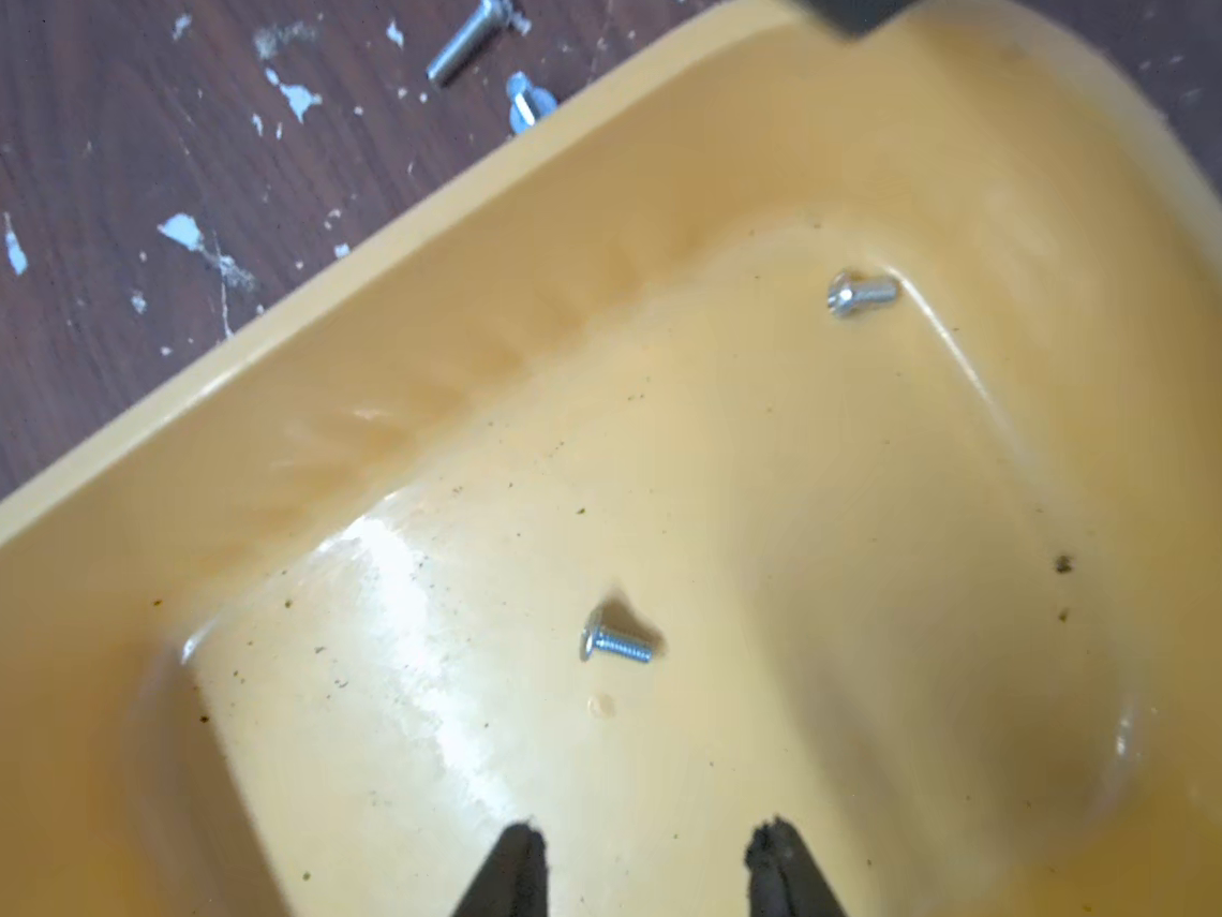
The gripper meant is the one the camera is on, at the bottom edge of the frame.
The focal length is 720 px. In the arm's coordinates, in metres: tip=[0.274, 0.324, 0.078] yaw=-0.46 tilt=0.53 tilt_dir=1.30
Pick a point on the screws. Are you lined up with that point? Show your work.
Screws: pixel (620, 642)
Going straight down, the gripper lands at: (673, 722)
Gap right in the picture ~ -0.012 m
Gap up in the picture ~ 0.017 m
Picture right, in the arm's axes = (cos(yaw), sin(yaw)) = (cos(-0.46), sin(-0.46)) = (0.896, -0.444)
Picture up, in the arm's axes = (-sin(yaw), cos(yaw)) = (0.444, 0.896)
Move = gap right * picture right + gap up * picture up = -0.012 * (0.896, -0.444) + 0.017 * (0.444, 0.896) = (-0.003, 0.021) m
Target = tip + move = (0.274, 0.324) + (-0.003, 0.021) = (0.271, 0.345) m
Distance to move = sqrt((-0.003)**2 + 0.021**2) = 0.021 m
Lined up (within 0.02 m)? 0.021 >= 0.02, so no
